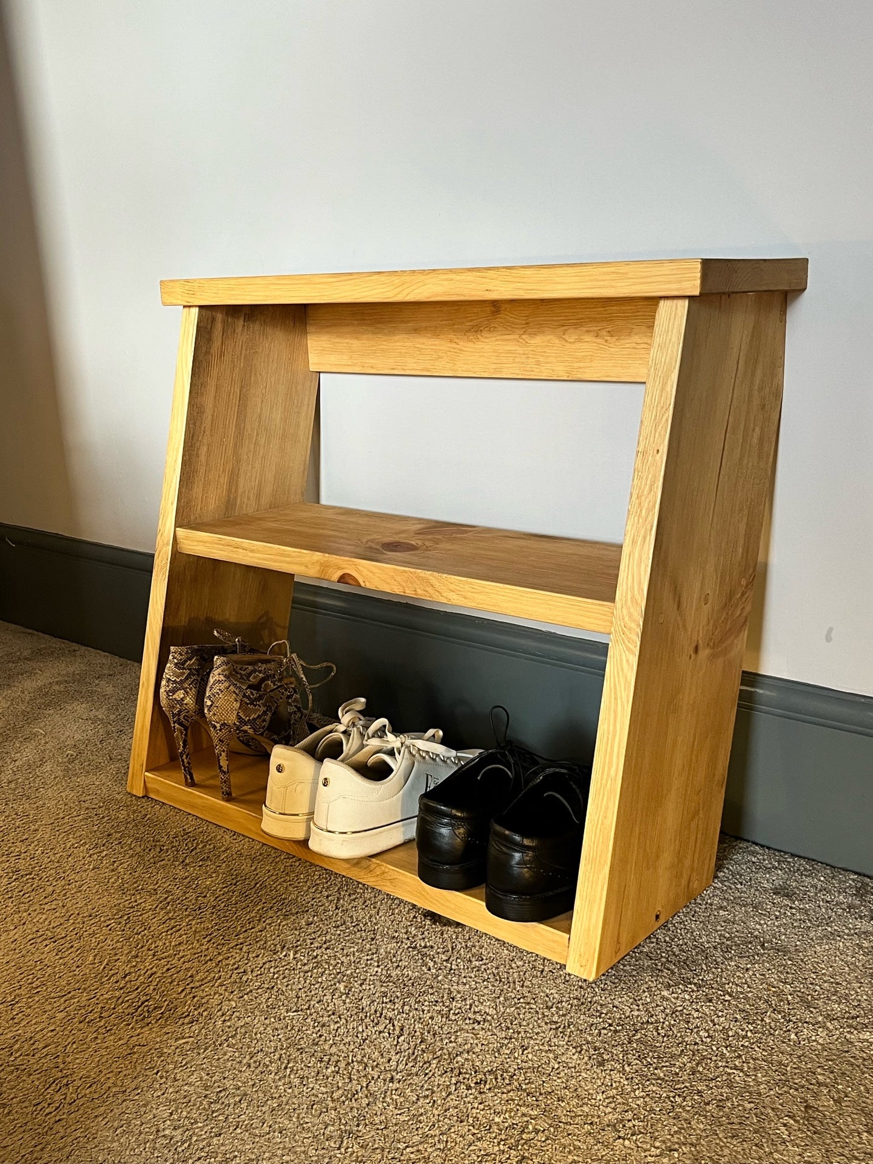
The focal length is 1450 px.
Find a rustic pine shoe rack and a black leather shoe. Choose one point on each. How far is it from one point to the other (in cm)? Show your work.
Rustic pine shoe rack: at (478, 567), depth ≈ 142.1 cm
Black leather shoe: at (468, 815), depth ≈ 134.1 cm
Difference in the image plane ≈ 23.0 cm
Depth difference = 142.1 − 134.1 = 8.0 cm
Straight-line distance = √(difference in the image plane² + depth difference²) = √(23.0² + 8.0²) = 24.4 cm
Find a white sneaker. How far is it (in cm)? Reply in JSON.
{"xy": [379, 794], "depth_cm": 140.9}
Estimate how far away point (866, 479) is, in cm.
143.4
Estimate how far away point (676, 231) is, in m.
1.487
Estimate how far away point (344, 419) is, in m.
1.793
